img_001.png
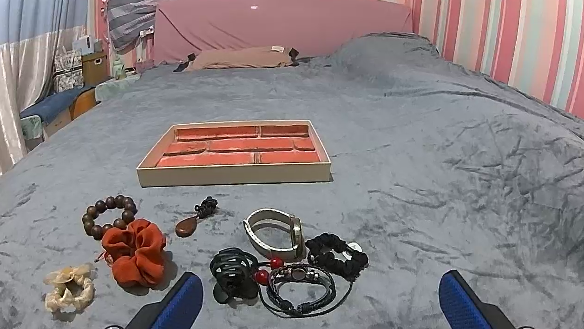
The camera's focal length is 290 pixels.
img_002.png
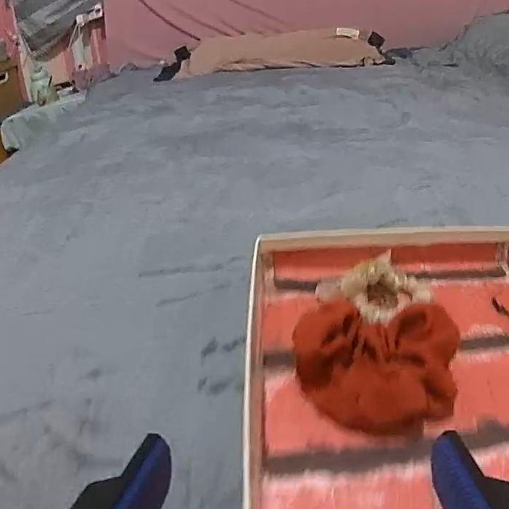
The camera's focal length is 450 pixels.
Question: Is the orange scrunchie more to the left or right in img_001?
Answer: left

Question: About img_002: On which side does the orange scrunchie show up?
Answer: right

